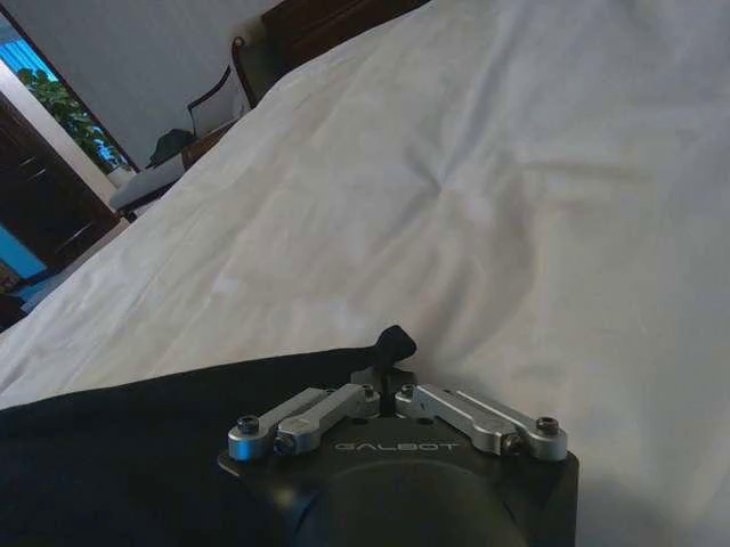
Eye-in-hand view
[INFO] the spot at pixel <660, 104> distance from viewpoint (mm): 284
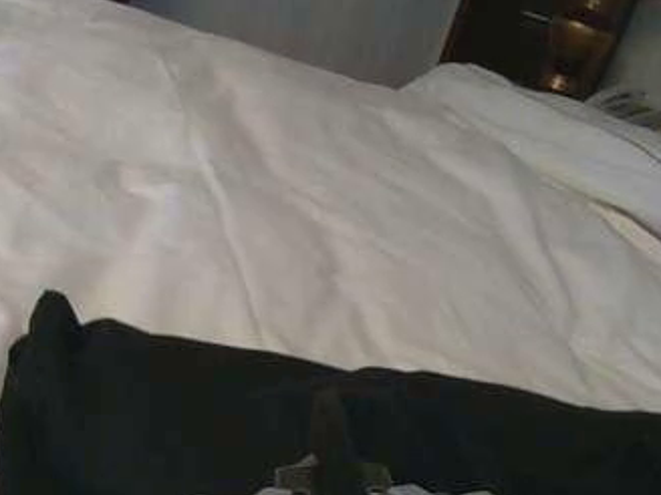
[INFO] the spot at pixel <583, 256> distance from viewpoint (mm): 871
